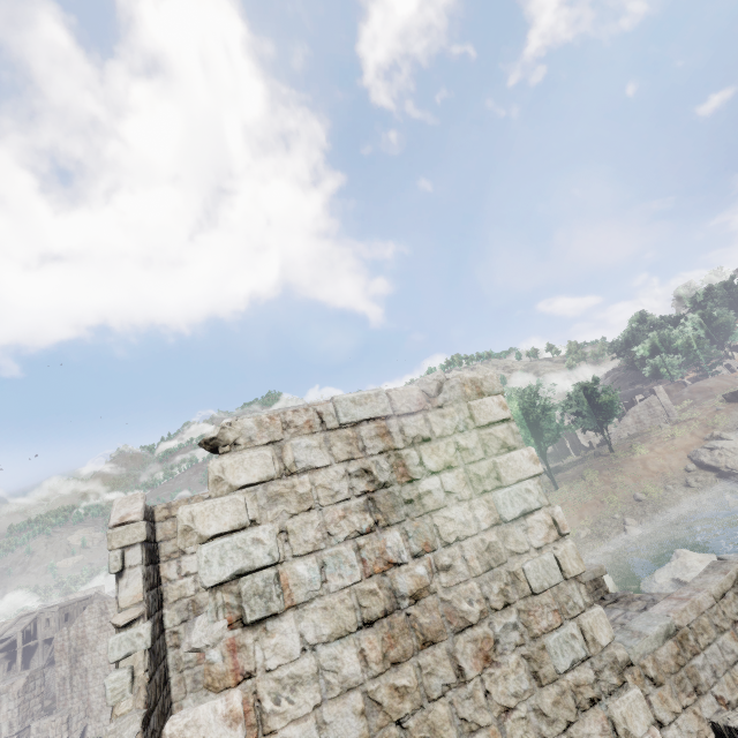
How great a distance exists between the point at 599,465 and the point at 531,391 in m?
12.4

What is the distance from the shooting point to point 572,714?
4082 millimetres

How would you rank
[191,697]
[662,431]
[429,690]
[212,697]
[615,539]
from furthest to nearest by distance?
1. [662,431]
2. [615,539]
3. [191,697]
4. [429,690]
5. [212,697]

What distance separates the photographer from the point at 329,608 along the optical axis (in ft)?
12.3

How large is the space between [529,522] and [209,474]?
4.06 m

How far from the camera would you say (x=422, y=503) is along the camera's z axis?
453 centimetres

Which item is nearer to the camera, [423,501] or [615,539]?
[423,501]

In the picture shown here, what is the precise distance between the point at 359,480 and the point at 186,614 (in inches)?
245

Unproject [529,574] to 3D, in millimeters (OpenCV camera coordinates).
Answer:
(1982, 2536, 4547)

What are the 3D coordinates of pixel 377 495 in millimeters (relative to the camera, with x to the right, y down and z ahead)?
(103, 1502, 4391)

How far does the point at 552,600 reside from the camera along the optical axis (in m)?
4.56

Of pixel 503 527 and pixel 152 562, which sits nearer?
pixel 503 527

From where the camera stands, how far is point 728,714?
462cm

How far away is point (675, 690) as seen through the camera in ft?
19.0

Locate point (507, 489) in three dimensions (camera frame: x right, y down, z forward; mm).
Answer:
(1864, 1616, 4949)

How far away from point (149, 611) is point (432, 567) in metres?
5.39

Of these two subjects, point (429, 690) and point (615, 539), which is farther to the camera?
point (615, 539)

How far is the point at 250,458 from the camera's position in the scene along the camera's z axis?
4.05 m

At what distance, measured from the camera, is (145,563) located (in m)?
6.70

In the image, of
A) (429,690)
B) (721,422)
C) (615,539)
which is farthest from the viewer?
(721,422)

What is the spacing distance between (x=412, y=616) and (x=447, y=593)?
0.50m

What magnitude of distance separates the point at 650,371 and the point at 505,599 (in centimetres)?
9484

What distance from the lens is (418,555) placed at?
4.25 m
